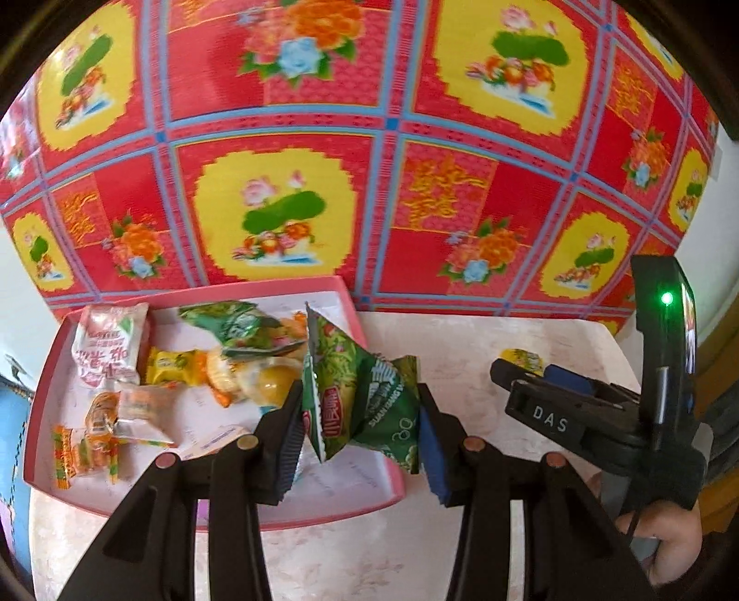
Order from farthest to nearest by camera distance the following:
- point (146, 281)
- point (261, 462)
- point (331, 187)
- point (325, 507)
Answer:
point (146, 281) → point (331, 187) → point (325, 507) → point (261, 462)

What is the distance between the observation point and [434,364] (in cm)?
20.5

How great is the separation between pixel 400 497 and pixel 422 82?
21.2 cm

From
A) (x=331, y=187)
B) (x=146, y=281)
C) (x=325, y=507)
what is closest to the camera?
(x=325, y=507)

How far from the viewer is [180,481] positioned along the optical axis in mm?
58

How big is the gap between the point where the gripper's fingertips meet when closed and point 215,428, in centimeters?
9.8

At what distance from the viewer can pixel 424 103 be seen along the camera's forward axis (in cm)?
12.1

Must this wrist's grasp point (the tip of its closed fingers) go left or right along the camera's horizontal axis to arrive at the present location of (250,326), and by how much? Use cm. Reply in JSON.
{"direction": "left", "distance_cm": 5.9}

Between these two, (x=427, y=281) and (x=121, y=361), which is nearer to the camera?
(x=121, y=361)

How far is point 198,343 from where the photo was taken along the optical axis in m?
0.191

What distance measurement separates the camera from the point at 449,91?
114 mm

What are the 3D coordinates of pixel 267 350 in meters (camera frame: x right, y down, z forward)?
(-0.049, 0.019, 0.147)

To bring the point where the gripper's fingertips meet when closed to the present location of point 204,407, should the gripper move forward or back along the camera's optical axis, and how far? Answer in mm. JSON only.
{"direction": "forward", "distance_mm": 28}

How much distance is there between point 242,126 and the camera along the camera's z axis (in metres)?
0.123

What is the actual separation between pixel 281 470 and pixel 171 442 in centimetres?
12.0

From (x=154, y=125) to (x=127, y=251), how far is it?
108 mm

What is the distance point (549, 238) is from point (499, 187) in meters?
0.072

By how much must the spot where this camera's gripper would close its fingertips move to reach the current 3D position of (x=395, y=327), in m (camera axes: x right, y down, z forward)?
(0.030, -0.025, 0.097)

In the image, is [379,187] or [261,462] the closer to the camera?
[261,462]

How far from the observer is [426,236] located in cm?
19.0

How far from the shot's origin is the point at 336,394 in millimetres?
94

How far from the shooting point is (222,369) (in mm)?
158

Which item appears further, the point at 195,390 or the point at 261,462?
the point at 195,390

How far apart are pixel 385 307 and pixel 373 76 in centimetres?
17.8

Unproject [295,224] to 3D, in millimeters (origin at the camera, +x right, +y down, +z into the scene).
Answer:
(-42, -60, 177)

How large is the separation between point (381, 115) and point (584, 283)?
0.257 metres

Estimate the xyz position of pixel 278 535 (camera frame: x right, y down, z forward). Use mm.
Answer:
(-44, 119, 115)
